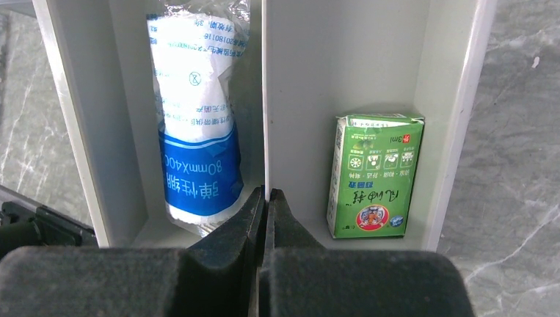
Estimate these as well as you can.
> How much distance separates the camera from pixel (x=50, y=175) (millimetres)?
Approximately 500 mm.
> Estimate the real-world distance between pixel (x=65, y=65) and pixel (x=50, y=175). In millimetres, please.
Close to 494 mm.
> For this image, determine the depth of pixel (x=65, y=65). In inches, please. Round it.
It's 4 in away.
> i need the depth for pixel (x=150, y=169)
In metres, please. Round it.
Roughly 0.15 m.
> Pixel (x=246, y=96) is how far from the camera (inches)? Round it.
Depth: 5 in.
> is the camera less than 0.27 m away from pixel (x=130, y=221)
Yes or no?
yes
